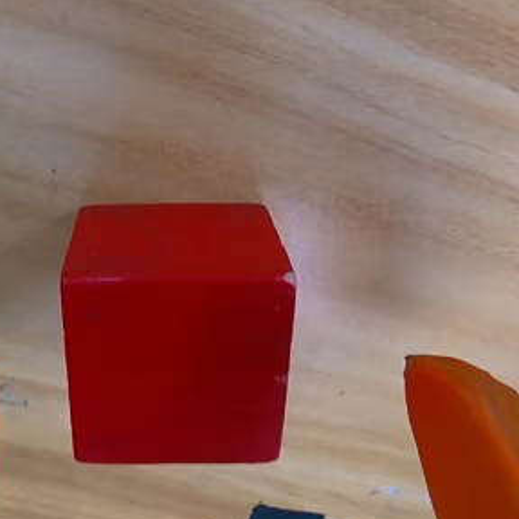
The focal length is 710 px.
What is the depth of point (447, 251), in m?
0.159
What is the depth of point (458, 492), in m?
0.117
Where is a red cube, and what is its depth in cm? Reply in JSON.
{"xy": [177, 289], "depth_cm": 11.9}
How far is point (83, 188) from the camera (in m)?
0.152
